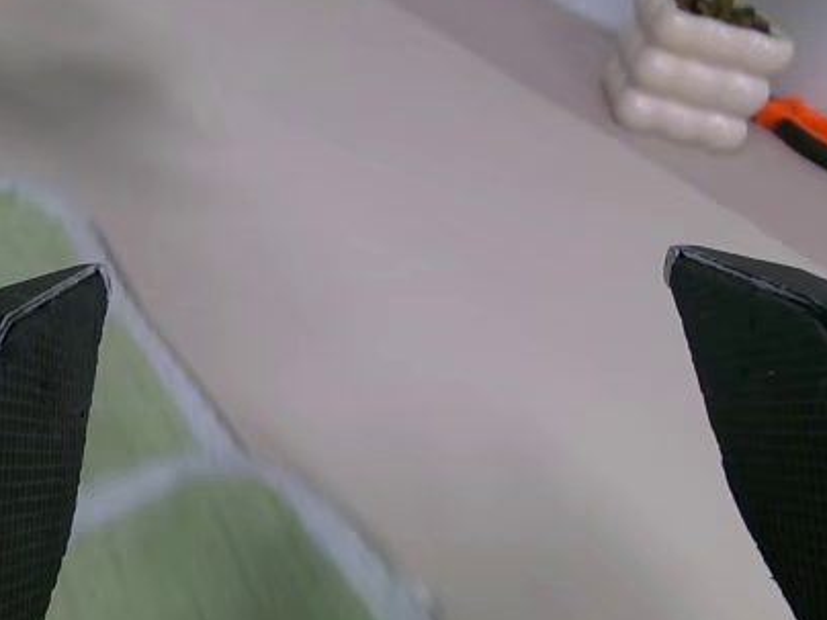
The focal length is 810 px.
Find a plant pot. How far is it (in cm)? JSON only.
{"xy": [688, 74], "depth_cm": 49.7}
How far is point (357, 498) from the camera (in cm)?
23.1
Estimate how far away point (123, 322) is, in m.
0.269
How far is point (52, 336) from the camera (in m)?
0.083
